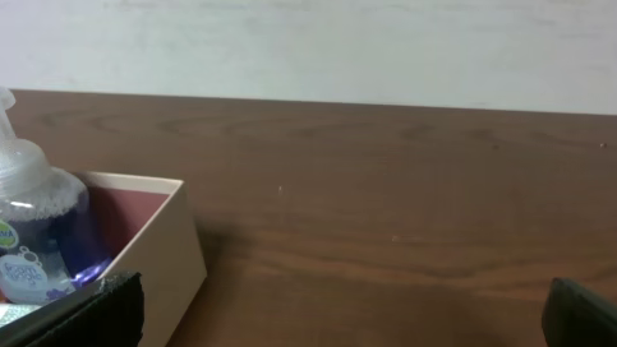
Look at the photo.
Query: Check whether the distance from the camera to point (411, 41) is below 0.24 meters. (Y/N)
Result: N
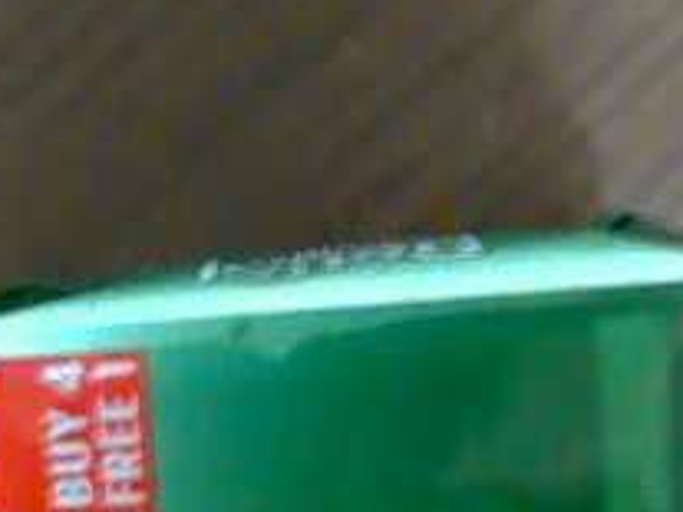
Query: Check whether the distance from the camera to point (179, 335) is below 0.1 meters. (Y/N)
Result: Y
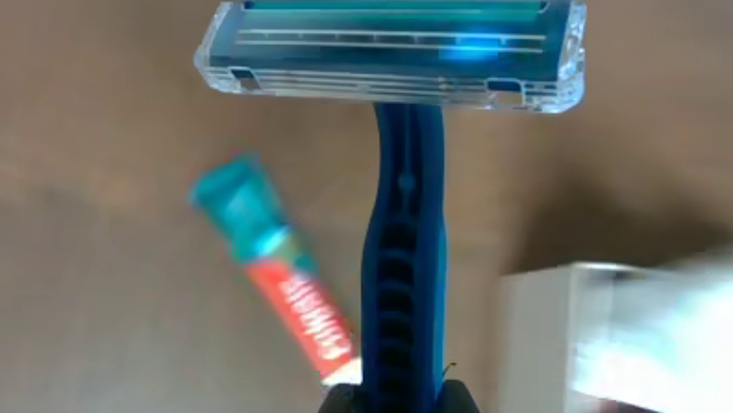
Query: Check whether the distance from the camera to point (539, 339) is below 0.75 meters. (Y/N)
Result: Y
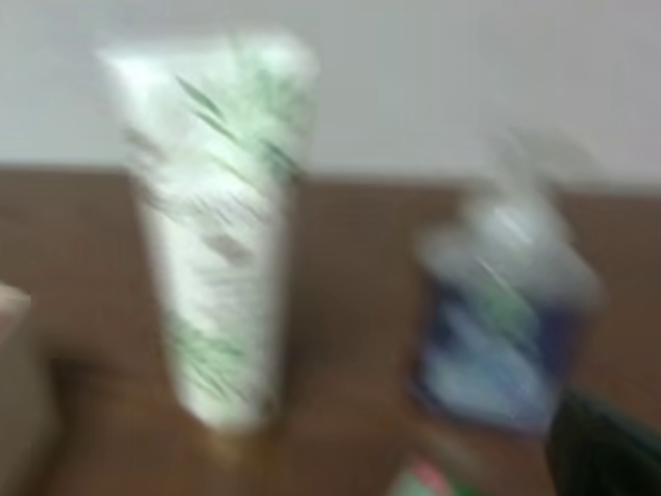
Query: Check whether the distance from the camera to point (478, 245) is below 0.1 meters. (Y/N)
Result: N
